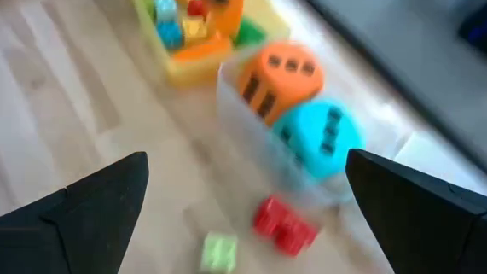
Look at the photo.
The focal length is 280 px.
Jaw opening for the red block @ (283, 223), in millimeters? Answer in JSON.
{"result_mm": 42}
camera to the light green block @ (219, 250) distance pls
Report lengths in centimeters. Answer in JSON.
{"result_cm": 27.8}
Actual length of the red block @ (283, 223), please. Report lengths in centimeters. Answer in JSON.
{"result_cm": 6.2}
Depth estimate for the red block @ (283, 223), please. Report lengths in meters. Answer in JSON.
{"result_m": 0.296}
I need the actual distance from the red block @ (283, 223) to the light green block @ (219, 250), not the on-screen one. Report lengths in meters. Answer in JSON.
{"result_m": 0.073}
